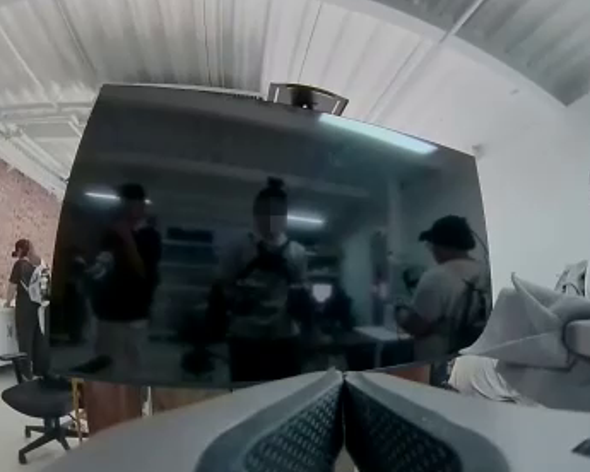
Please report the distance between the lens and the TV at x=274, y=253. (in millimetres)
629 millimeters.

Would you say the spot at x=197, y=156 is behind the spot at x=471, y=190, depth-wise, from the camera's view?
No.

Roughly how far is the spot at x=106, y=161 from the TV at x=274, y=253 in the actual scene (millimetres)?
494 millimeters.

